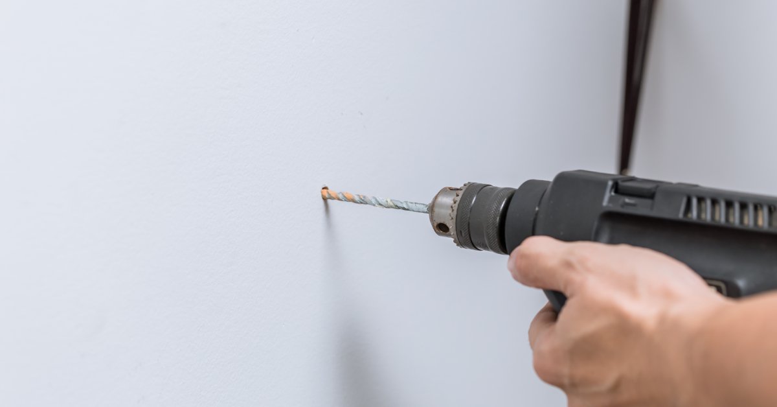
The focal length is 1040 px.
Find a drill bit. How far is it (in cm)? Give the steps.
Pixel: (374, 201)
Opposite edges: (321, 193), (428, 209)
Span in pixels = √((428 − 321)² + (209 − 193)²) = 108 px
Physical span ≈ 6.9 cm
Distance from the camera = focal length × physical span ÷ span in pixels = 1040 × 6.9 ÷ 108 = 66.4 cm
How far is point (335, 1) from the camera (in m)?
0.66
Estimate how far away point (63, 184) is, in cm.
52.8
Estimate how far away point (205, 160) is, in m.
0.59
